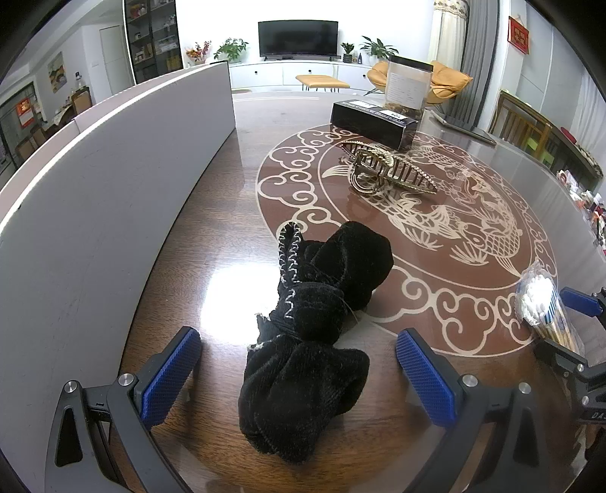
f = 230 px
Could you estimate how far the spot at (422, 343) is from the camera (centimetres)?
9.0
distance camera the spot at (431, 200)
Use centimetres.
18.7
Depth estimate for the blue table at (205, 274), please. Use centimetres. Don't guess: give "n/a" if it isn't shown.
n/a
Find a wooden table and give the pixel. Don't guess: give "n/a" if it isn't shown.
(235, 189)
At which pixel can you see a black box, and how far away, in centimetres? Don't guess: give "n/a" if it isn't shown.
(373, 121), 23.7 cm
